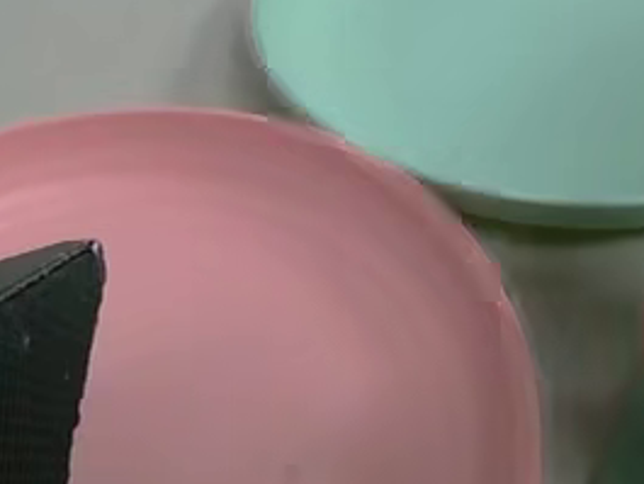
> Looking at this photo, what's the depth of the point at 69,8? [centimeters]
34 centimeters
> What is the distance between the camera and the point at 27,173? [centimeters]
26 centimeters
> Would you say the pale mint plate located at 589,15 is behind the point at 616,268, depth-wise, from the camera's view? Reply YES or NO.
YES
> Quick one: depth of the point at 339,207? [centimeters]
23 centimeters
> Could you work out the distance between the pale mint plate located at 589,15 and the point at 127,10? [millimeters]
158 millimeters
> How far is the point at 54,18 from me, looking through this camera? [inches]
13 inches
